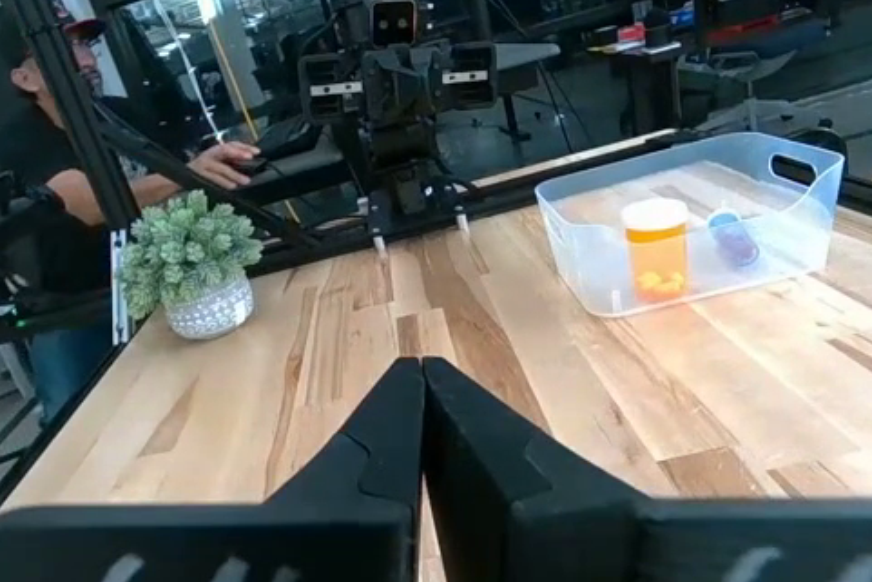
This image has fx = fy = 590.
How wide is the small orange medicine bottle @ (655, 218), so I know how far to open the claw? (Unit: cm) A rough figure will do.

4 centimetres

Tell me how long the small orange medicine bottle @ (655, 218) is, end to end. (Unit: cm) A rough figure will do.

8 centimetres

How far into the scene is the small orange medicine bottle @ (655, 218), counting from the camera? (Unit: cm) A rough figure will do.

42 centimetres

